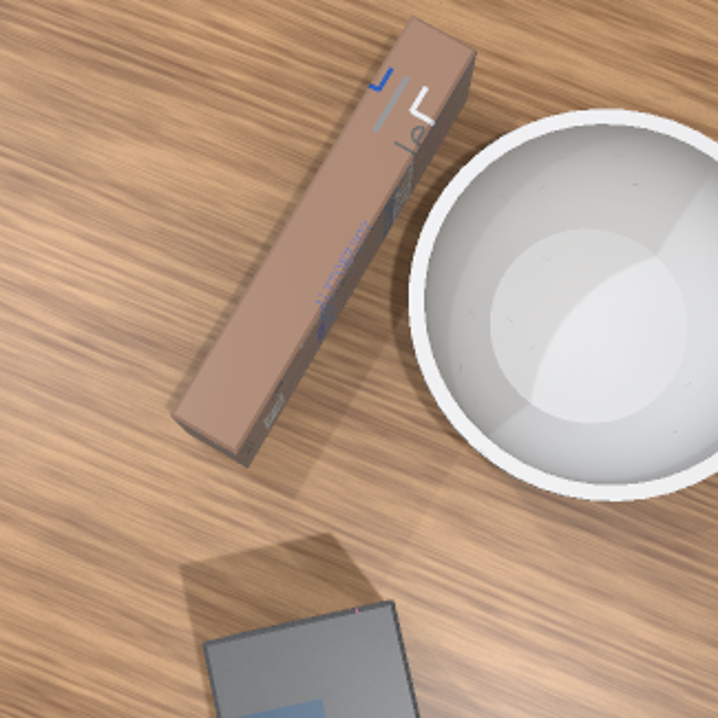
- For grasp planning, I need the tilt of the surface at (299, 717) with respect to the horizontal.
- 0 deg
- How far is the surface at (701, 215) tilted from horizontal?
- 54 deg
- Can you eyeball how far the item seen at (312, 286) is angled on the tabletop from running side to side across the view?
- 60 deg
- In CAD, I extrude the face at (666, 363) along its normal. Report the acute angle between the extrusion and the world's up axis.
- 1 deg
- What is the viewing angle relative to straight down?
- 9 deg
